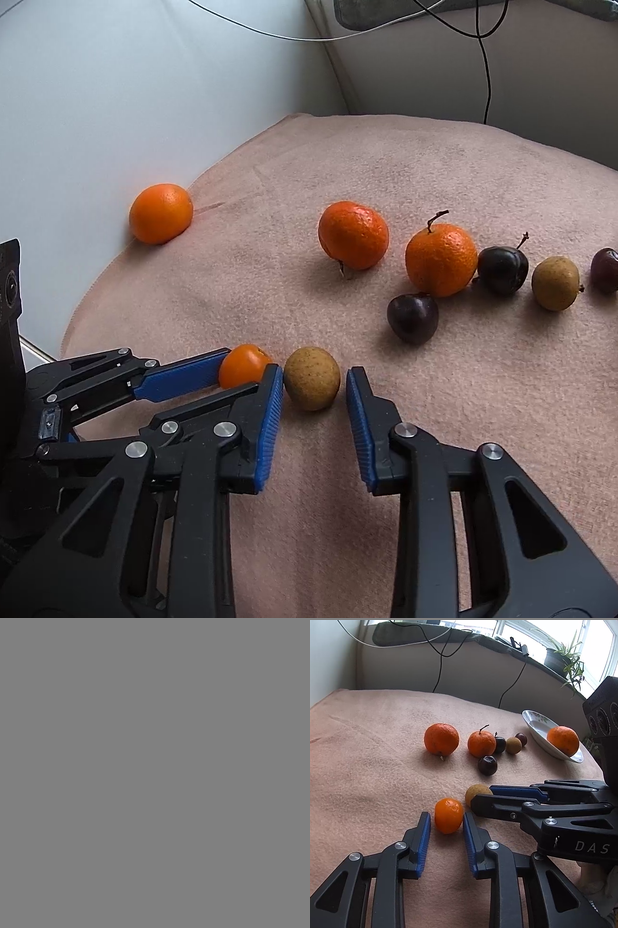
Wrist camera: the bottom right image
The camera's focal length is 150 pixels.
[request] How wide is the small mandarin at (449, 815) where the fingers would close on it?
[reply] about 0.9 inches
[request] How much distance separates the camera from the pinkish blanket at (354, 765)?
[reply] about 5.7 inches
[request] Which is more close to camera, the white floral dish at (537, 723) or the small mandarin at (449, 815)?
[reply] the small mandarin
[request] How far are the pinkish blanket at (354, 765) and the white floral dish at (537, 723) from each other?
[reply] about 15.4 inches
